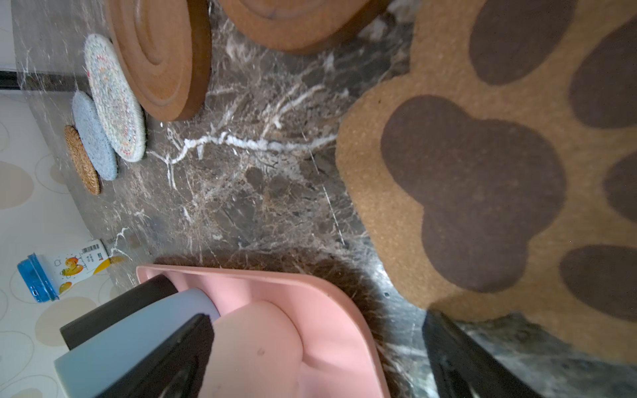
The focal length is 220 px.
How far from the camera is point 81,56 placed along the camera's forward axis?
24.5 centimetres

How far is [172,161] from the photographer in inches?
7.77

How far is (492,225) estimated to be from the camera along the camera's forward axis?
0.239 ft

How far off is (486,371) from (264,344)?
11.5cm

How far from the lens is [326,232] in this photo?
0.121 m

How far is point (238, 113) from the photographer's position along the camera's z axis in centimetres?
13.2

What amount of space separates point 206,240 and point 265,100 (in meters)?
0.144

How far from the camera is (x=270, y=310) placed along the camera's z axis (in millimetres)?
158

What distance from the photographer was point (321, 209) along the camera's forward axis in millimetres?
118

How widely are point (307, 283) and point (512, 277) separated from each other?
8.5 centimetres

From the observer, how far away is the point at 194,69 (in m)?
0.127

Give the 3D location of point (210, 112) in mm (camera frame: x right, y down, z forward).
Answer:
(-71, -52, 147)

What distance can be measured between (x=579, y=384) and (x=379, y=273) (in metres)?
0.073

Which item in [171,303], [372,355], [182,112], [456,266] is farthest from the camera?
[171,303]

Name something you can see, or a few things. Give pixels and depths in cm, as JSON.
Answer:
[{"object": "round tan rattan coaster", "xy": [81, 160], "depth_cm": 36.1}]

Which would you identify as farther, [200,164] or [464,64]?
[200,164]

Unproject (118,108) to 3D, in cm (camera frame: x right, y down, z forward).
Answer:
(-18.9, -7.9, 21.1)

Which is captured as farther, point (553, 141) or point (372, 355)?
point (372, 355)
